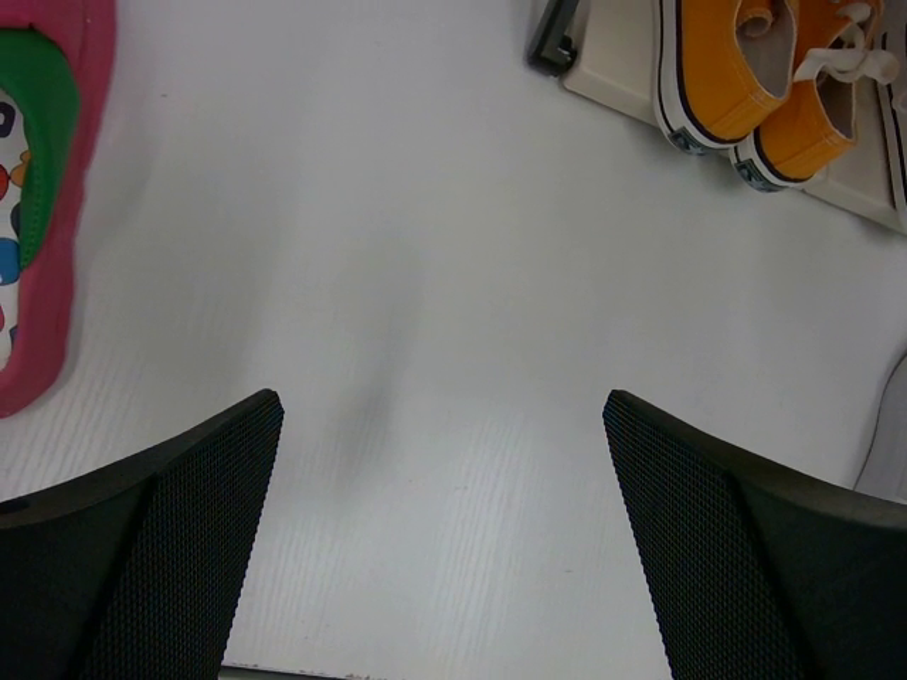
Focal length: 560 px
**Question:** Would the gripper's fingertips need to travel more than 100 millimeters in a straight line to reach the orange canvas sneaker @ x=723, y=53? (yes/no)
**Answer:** Yes

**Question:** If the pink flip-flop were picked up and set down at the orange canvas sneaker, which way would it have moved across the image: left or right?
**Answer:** right

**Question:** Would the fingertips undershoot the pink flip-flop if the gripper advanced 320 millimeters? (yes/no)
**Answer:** No

